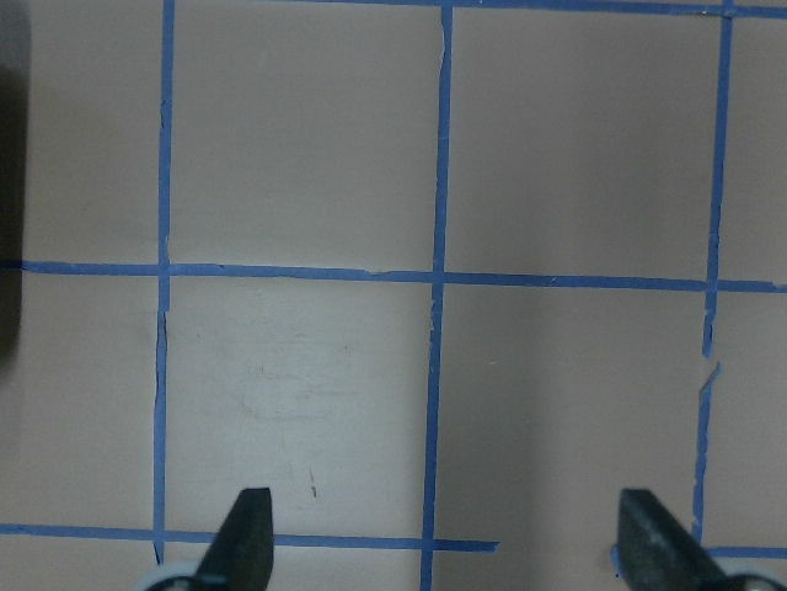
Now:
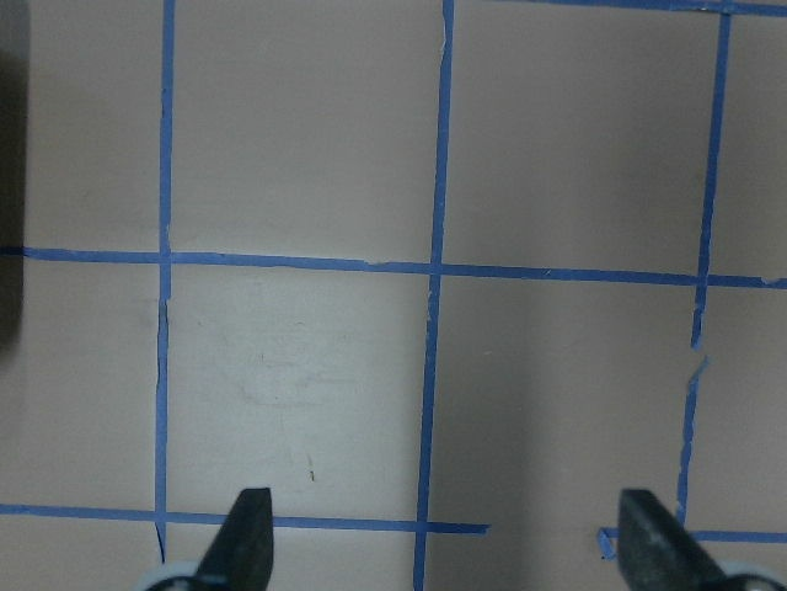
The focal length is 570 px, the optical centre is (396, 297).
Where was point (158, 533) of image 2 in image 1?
[156, 553]
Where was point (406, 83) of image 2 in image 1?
[405, 90]
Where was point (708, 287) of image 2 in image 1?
[718, 292]
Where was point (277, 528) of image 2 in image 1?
[278, 544]
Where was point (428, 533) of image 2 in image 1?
[434, 551]
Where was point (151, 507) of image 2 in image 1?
[150, 526]
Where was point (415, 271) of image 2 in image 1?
[417, 280]
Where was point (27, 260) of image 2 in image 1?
[26, 273]
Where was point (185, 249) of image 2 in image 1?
[184, 260]
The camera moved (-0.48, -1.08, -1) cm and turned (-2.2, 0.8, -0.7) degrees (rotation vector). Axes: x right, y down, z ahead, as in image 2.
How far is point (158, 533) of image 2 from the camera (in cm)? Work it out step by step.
In image 1: (156, 553)
Lens distortion: small
With the camera's turn undone = (156, 553) rotated by (2.2, -0.8, 0.7) degrees = (148, 526)
Disparity in x = 148 - 158 = -10 px
Pixels from centre = 148 - 396 = -248 px
Depth = (focal length * move right - pixels from centre * move ahead) / disparity = (570 * (-0.48) - (-248) * (-1)) / (-10) = (-273.6 - 248) / (-10) = -521.6 / (-10) = 52.2 cm
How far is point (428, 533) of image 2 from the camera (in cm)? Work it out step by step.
In image 1: (434, 551)
Lens distortion: small
With the camera's turn undone = (434, 551) rotated by (2.2, -0.8, 0.7) degrees = (423, 525)
Disparity in y = 525 - 533 = -8 px, too small to triangulate
Estimated depth ~ 53.4 cm
